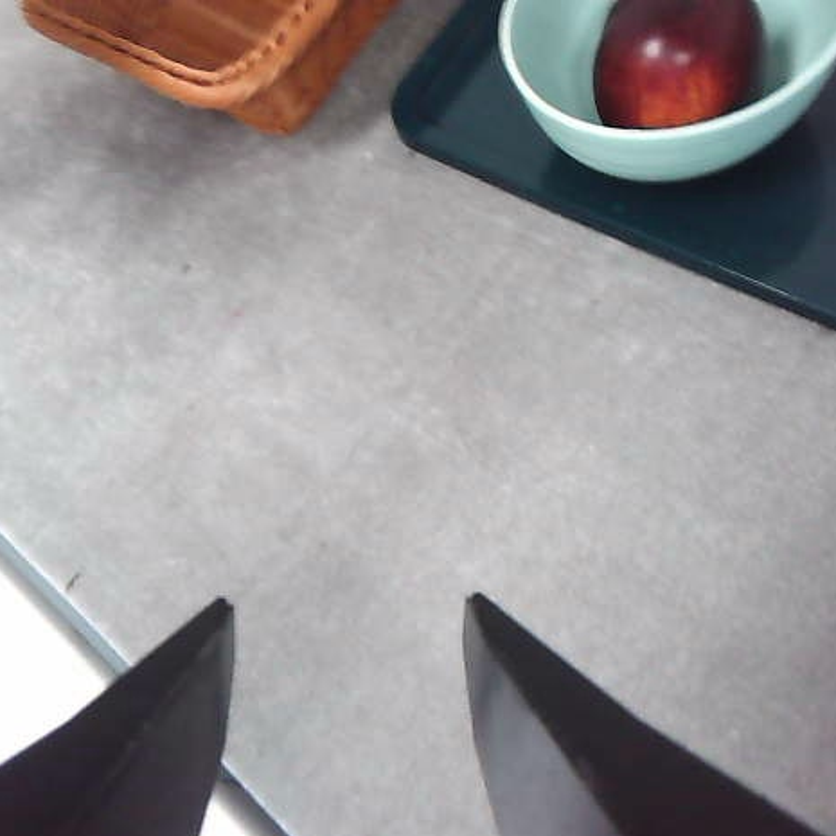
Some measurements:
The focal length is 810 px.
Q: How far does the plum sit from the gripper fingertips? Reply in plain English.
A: My estimate: 24.9 centimetres.
